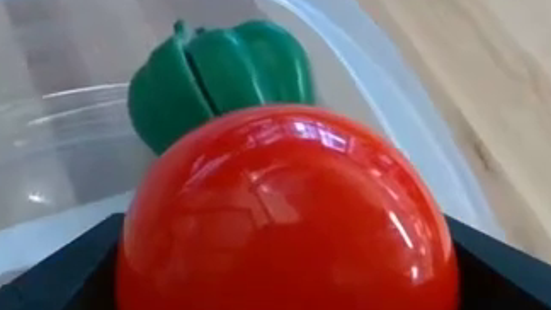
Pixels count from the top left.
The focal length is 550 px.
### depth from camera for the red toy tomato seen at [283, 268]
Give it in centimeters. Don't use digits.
seven centimetres

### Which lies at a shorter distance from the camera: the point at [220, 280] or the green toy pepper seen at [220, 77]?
the point at [220, 280]

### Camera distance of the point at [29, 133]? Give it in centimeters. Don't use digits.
sixteen centimetres

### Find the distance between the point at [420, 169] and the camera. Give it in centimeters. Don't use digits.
eighteen centimetres

